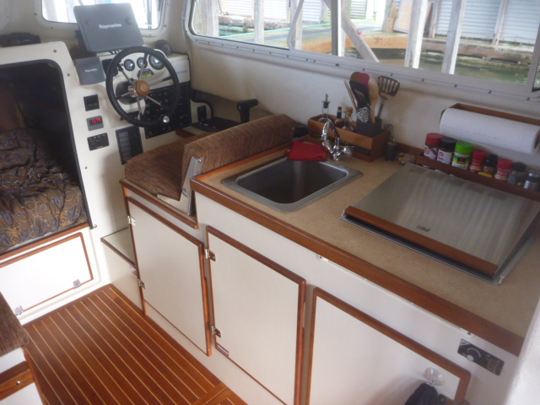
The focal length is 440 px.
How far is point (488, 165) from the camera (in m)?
1.38
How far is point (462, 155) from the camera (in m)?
1.49
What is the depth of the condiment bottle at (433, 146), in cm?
151.9
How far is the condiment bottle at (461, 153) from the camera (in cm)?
151.3
